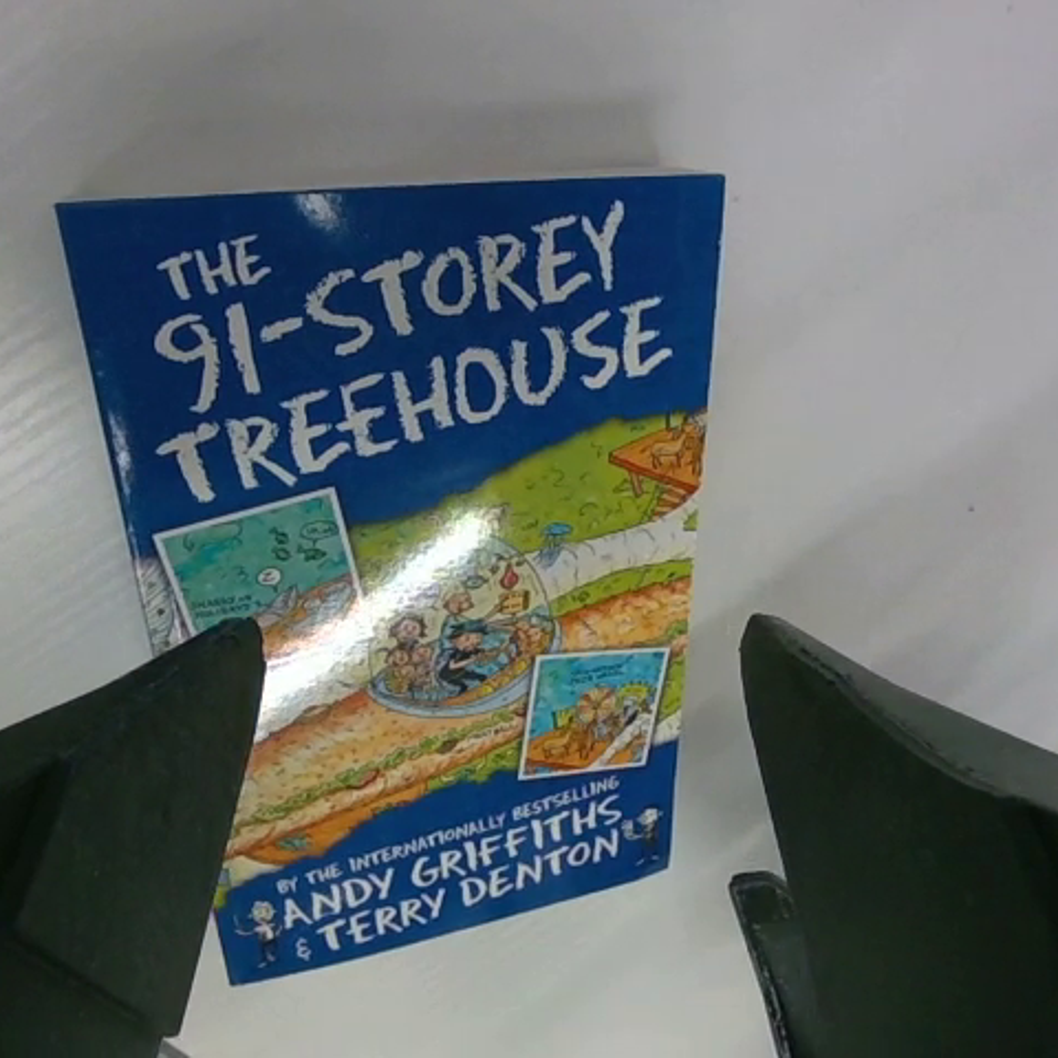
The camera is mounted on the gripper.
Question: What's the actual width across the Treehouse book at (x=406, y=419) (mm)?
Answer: My estimate is 128 mm.

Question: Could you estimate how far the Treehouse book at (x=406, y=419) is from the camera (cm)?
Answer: That's 18.1 cm.

